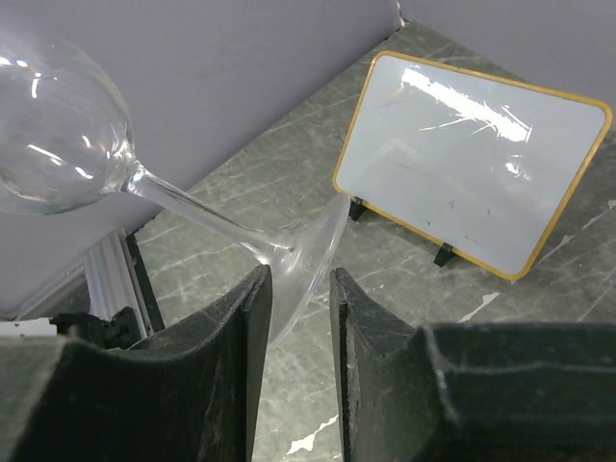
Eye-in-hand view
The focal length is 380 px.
From where this photo was taken, how far away is the point at (286, 62)? Answer in cm.
71.6 centimeters
From where this photo was taken, how far away is the point at (413, 207)? Answer in cm.
51.2 centimeters
From where this photo was taken, how far away is the point at (512, 136)? Answer in cm.
43.1 centimeters
From where this photo was taken, how far away is the point at (425, 295)? Answer in cm.
49.5 centimeters
From where this photo was taken, how far away is the point at (325, 160)? Answer in cm.
66.1 centimeters
From where this photo was taken, how far away is the point at (125, 162)? Answer in cm.
14.5 centimeters
How far is the point at (286, 62) located from the point at (413, 207)? Answer in cm.
39.9 centimeters
Estimate the true distance between the point at (530, 193) and the point at (512, 136). Answer in cm.
6.9 centimeters
